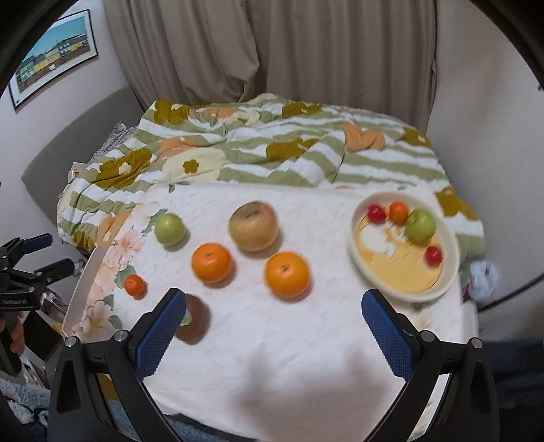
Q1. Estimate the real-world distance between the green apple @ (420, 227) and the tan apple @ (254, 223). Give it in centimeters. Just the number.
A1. 24.7

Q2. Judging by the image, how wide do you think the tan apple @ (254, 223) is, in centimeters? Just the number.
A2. 6.5

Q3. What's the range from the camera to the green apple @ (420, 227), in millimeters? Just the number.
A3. 258

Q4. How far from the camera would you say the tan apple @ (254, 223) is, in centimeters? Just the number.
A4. 27.1

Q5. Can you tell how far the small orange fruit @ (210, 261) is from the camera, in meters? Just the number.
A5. 0.262

